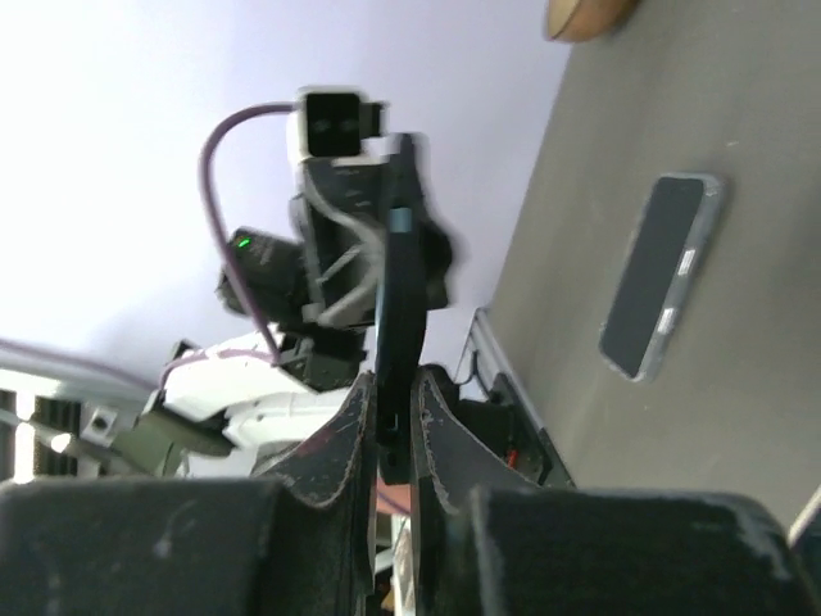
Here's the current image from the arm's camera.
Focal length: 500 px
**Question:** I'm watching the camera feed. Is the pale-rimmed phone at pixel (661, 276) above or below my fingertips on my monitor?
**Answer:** above

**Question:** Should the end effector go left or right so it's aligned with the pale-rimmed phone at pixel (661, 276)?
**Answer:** right

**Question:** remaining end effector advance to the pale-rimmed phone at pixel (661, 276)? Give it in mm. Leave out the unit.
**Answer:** 163

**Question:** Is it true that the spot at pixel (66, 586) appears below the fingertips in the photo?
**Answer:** yes

